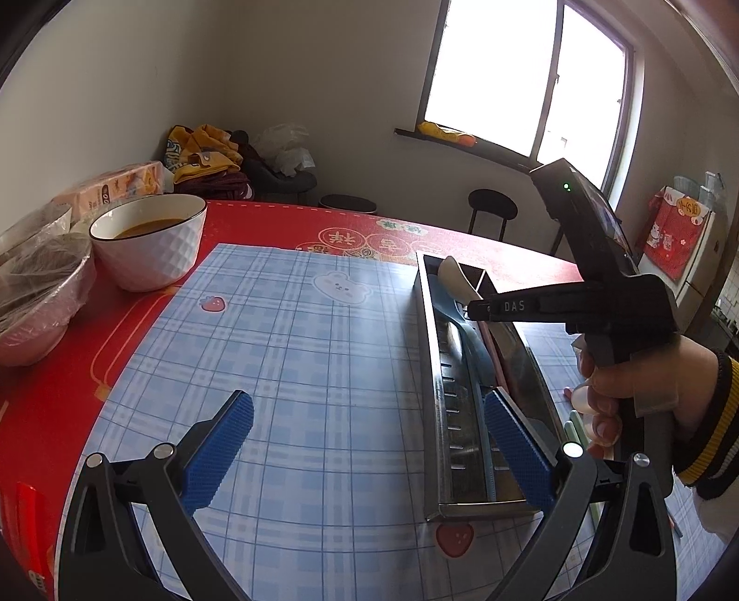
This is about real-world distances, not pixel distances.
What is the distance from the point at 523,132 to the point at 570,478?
164.9 centimetres

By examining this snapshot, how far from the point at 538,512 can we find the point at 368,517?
4.61 inches

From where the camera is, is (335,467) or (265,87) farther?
(265,87)

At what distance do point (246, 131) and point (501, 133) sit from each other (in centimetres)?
121.8

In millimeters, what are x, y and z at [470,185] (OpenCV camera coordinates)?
(467, -535, 1196)

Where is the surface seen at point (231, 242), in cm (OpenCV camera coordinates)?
(-19.0, -8.2, 36.0)

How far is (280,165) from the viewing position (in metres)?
0.889

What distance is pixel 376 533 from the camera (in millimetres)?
116

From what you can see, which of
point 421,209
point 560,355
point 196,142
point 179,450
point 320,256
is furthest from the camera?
point 421,209

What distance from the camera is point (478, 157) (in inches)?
44.23

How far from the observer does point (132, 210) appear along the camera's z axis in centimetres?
26.0

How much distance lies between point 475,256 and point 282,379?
402mm

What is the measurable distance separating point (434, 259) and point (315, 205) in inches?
38.50

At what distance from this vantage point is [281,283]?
29.7 centimetres

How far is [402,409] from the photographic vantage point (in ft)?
0.632

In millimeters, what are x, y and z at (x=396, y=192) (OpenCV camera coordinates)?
(121, -476, 1198)

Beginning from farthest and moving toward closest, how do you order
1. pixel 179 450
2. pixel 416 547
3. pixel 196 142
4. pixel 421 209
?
pixel 421 209
pixel 196 142
pixel 416 547
pixel 179 450

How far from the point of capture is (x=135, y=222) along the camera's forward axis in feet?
0.874

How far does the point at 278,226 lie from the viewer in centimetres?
42.8

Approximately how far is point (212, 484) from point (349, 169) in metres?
1.230

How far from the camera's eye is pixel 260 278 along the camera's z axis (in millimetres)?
298

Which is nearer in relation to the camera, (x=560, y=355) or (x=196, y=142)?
(x=560, y=355)

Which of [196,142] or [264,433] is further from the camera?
[196,142]
